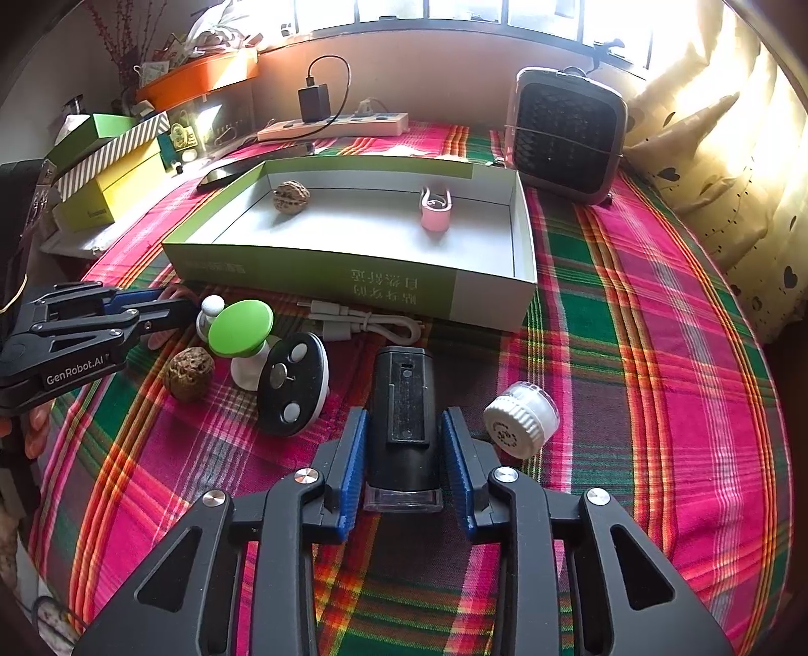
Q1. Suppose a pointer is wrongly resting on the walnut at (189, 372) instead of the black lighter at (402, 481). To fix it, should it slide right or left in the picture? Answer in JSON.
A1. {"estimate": "right"}

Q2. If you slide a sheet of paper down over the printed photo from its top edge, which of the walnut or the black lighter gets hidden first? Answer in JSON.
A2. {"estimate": "the walnut"}

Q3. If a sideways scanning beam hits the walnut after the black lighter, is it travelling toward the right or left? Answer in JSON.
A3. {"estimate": "left"}

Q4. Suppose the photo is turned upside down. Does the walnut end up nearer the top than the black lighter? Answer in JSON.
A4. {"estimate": "no"}

